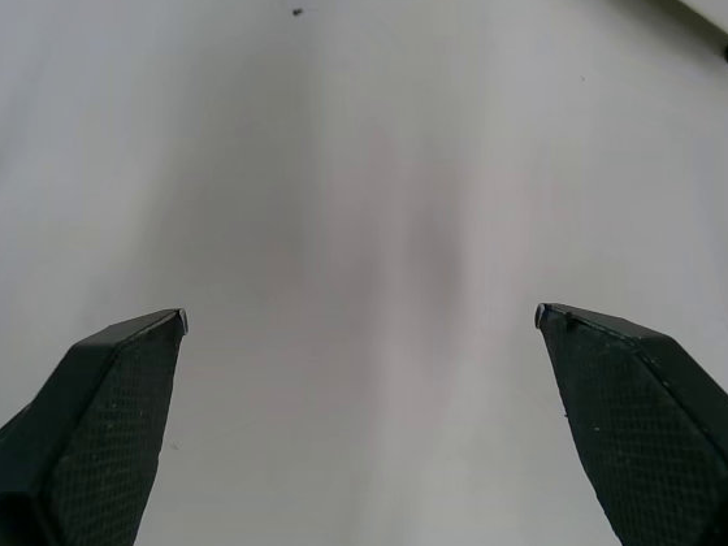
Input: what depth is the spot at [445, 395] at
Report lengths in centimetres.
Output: around 15.0 cm
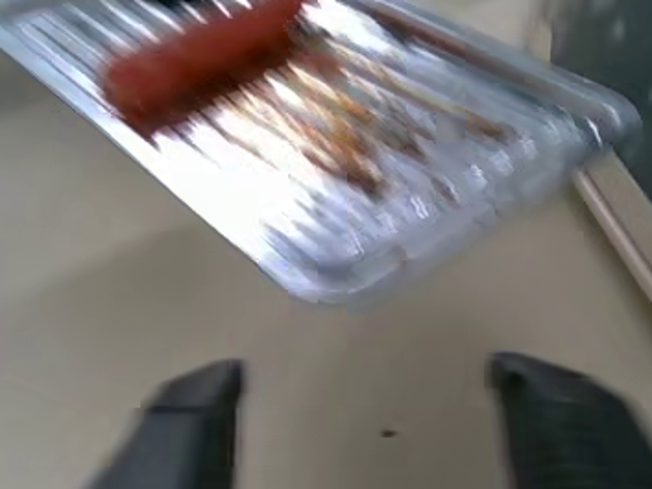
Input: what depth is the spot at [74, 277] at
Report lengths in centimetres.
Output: around 28.0 cm
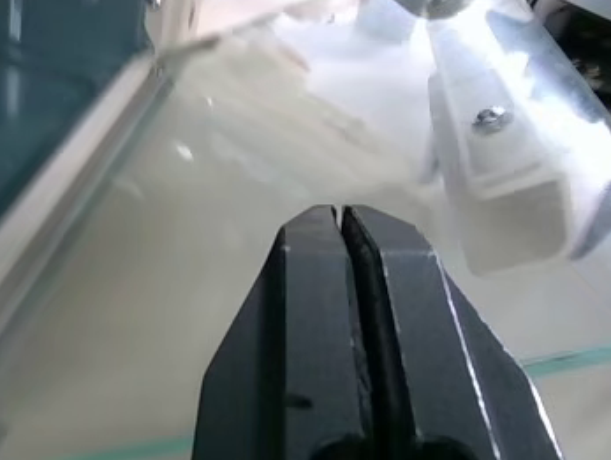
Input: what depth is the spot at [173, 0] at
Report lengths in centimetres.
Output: around 33.4 cm
